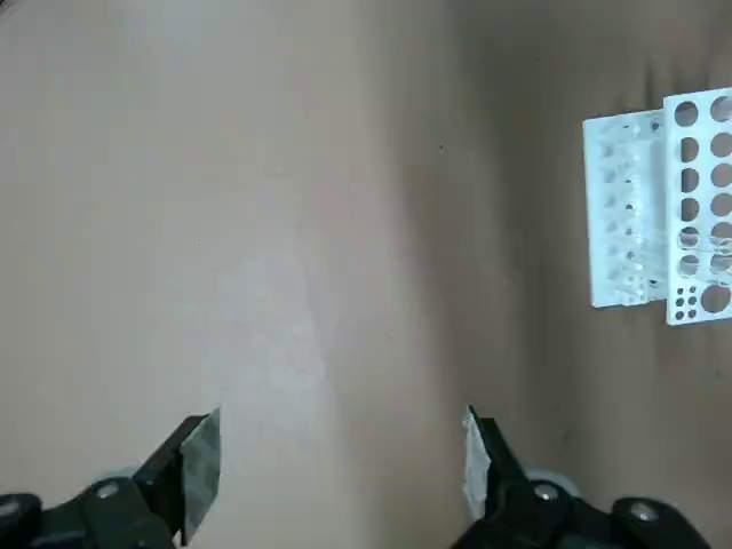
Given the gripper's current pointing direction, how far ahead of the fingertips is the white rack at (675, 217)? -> 0.293 m
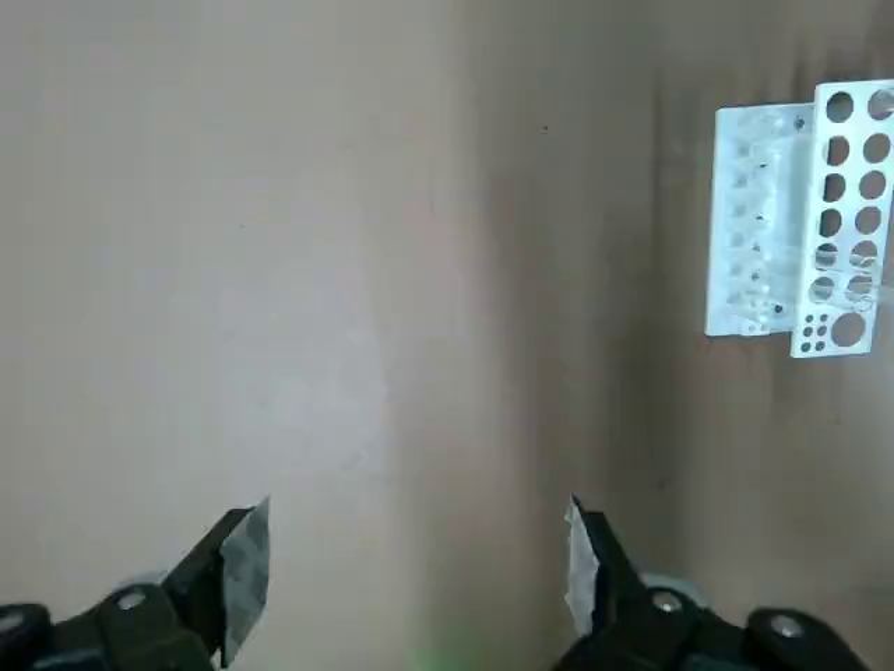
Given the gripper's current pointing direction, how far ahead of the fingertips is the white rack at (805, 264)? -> 0.320 m
